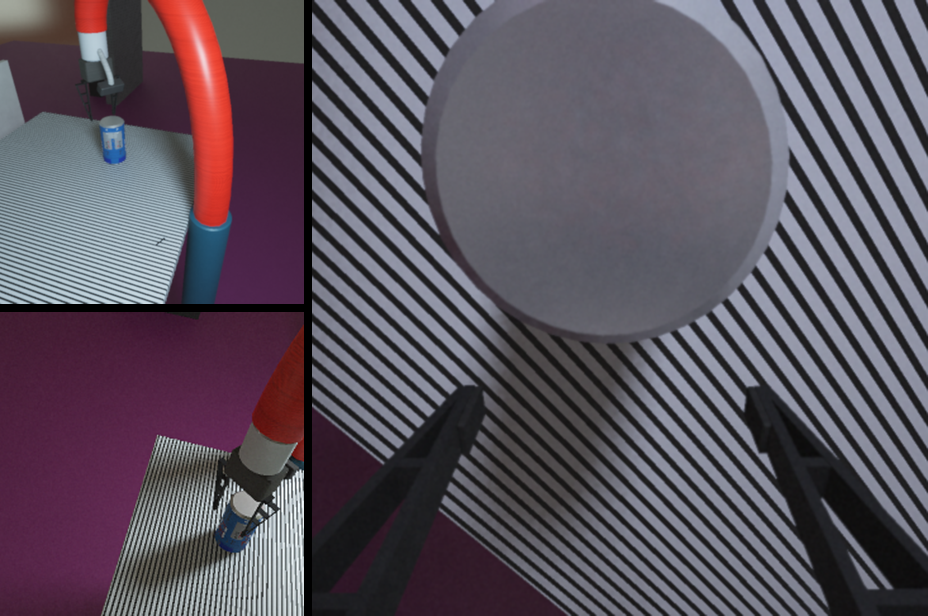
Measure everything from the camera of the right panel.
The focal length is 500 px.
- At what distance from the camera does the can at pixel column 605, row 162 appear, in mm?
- ~85mm
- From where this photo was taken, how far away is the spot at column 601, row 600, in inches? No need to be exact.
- ~12in
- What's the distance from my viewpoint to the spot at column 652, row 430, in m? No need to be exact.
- ~0.26m
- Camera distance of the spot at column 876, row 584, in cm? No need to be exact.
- ~30cm
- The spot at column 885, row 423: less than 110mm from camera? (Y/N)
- N
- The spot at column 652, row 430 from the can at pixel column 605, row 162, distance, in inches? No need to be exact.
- ~8in
